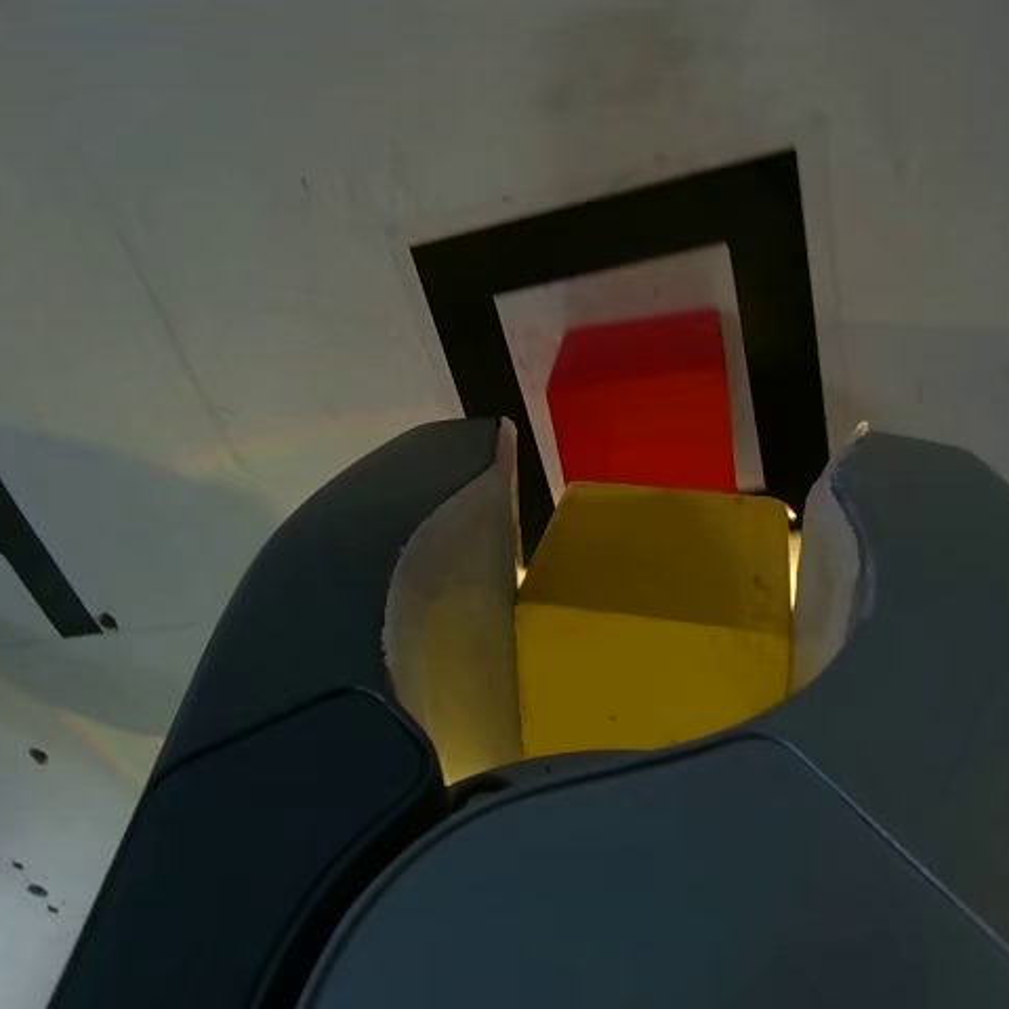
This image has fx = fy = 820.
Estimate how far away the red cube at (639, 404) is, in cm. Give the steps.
True size: about 4.0 cm
Opposite edges: (550, 411), (728, 399)
Size in the image = sqrt((728 - 550)^2 + (411 - 399)^2) = 178 px
Distance from the camera = focal length * true size / size in the image = 820 * 4.0 / 178 = 18.4 cm
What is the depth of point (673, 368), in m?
0.182
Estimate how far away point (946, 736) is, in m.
0.065
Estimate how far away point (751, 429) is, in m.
0.224
